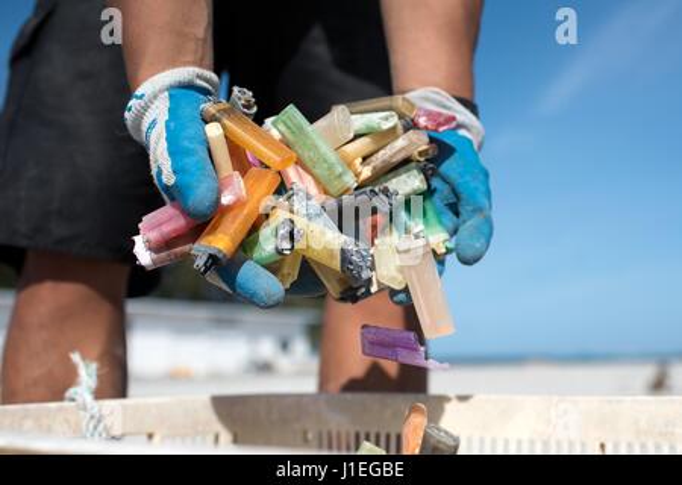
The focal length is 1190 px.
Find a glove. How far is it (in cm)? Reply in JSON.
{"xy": [191, 164], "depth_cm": 75.4}
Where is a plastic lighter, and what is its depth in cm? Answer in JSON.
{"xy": [234, 222], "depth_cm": 76.7}
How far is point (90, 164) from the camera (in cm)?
104.8
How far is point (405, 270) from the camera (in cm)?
81.2
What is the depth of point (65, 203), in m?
1.049
